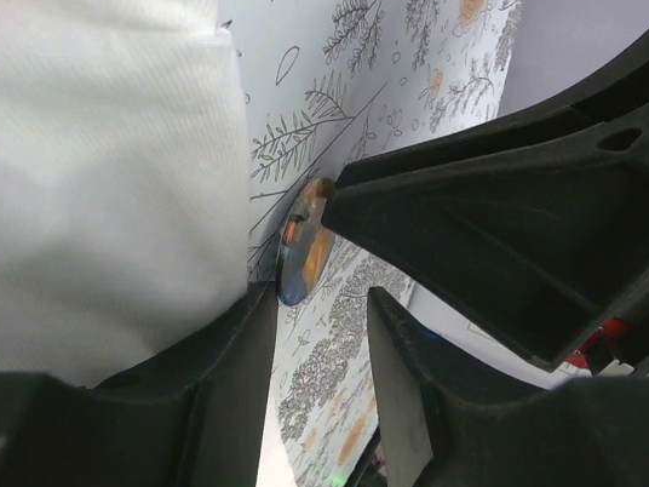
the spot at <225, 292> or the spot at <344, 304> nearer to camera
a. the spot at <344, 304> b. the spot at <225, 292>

b

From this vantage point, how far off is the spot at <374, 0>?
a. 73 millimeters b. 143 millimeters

b

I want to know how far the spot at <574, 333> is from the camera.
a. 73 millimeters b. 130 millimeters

b

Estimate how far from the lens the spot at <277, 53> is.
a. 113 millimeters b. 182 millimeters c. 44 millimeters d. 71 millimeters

a

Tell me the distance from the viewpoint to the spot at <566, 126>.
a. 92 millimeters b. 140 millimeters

b

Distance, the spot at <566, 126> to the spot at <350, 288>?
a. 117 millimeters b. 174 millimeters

a

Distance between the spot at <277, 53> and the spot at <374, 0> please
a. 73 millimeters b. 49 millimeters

b

